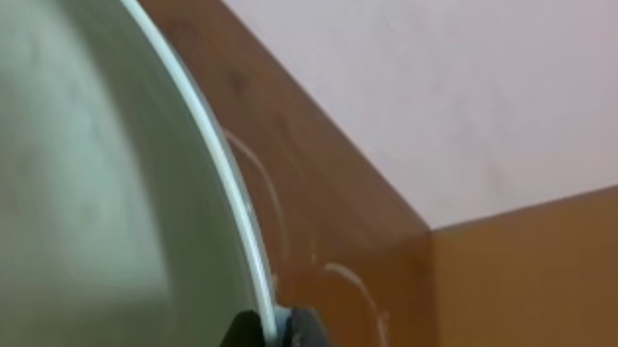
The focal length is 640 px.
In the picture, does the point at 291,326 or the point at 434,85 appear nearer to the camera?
the point at 291,326

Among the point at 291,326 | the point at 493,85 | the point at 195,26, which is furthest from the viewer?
the point at 493,85

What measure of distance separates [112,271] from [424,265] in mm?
792

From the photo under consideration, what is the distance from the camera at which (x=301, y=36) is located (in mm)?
667

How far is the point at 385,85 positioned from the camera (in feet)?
2.364

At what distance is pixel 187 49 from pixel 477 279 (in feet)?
1.677

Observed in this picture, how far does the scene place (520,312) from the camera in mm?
809

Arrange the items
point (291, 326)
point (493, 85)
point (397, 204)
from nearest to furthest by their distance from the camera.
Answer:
point (291, 326)
point (493, 85)
point (397, 204)

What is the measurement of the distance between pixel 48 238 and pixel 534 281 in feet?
2.553

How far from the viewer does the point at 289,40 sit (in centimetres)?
67.3

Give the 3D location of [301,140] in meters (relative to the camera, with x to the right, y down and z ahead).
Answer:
(-0.010, -0.037, 0.690)

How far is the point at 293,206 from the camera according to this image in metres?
0.629

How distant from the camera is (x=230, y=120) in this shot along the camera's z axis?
579 mm

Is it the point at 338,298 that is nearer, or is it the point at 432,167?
the point at 338,298

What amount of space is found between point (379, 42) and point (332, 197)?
0.580ft

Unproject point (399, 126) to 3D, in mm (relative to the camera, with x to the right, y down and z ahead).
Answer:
(107, -58, 775)

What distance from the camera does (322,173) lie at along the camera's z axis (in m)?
0.708

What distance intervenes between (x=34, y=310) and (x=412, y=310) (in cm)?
71.2

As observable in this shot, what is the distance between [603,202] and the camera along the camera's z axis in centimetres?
83.3

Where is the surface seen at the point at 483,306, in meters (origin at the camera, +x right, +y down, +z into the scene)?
(0.219, 0.167, 0.838)

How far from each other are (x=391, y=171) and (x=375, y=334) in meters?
0.231

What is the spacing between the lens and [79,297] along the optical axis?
0.414 feet
